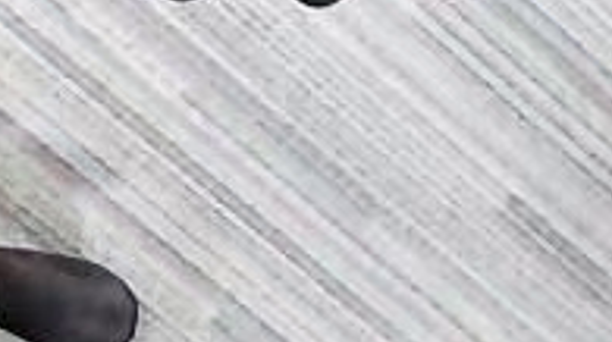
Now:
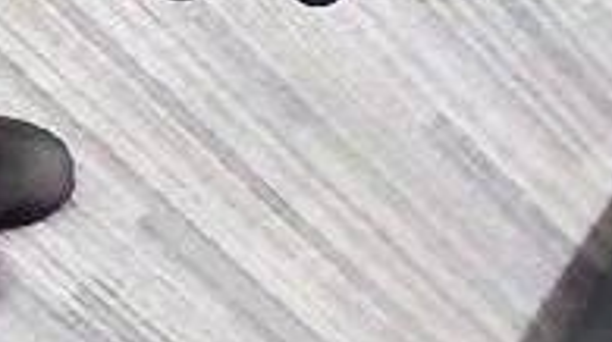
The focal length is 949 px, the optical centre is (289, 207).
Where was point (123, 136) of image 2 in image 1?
[192, 241]
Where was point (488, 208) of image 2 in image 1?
[565, 288]
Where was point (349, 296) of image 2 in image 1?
out of view
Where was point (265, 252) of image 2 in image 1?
out of view
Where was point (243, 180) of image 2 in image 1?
[312, 275]
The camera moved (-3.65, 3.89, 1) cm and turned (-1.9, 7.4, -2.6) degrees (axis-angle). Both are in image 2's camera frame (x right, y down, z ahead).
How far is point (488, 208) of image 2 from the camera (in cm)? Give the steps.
Match in image 1: (565, 288)
Lens distortion: small
Without the rotation = (565, 288) rotated by (1.9, -7.4, 2.6) degrees = (433, 264)
Shift in y = 264 - 208 = 56 px
Pixels from centre = 264 - 207 = 57 px
Depth = (focal length · move down - pixels from centre · move ahead) / shift = (949 · 3.89 - 57 · 1) / 56 = (3691.61 - 57) / 56 = 3634.61 / 56 = 64.9 cm
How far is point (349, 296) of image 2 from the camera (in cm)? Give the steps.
Match in image 1: out of view, so can't triangulate
Depth ≈ 61.6 cm
